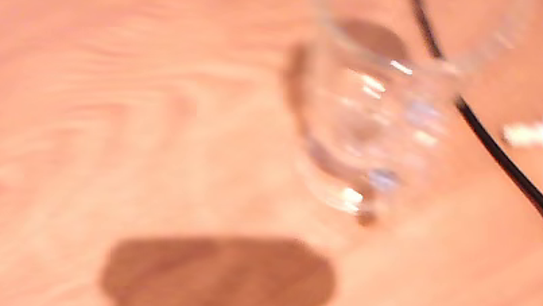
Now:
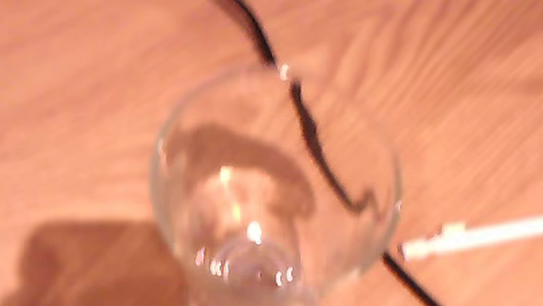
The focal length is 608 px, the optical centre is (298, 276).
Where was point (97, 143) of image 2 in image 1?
[234, 13]
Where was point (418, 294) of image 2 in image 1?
[515, 174]
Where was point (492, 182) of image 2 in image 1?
out of view
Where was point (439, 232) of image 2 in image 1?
out of view
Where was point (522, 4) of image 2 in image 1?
out of view
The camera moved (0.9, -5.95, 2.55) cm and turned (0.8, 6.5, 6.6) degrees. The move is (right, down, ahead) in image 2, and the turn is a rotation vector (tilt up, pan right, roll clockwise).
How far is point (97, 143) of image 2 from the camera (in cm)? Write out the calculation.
Same point in image 1: (234, 13)
Lens distortion: small
Without the rotation = (234, 13) rotated by (-0.8, -6.5, -6.6) degrees = (134, 31)
Disparity in y = 31 − 143 = -112 px
Pixels from centre = 31 − 276 = -245 px
Depth = (focal length × move down − pixels from centre × move ahead) ÷ disparity = (608 × (-5.95) − (-245) × 2.55) ÷ (-112) = (-3617.6 − (-624.75)) ÷ (-112) = -2992.85 ÷ (-112) = 26.7 cm
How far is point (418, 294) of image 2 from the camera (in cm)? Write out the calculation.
Same point in image 1: (515, 174)
Lens distortion: small
Without the rotation = (515, 174) rotated by (-0.8, -6.5, -6.6) degrees = (428, 166)
Disparity in y = 166 − 294 = -128 px
Pixels from centre = 166 − 276 = -110 px
Depth = (focal length × move down − pixels from centre × move ahead) ÷ disparity = (608 × (-5.95) − (-110) × 2.55) ÷ (-128) = (-3617.6 − (-280.5)) ÷ (-128) = -3337.1 ÷ (-128) = 26.1 cm
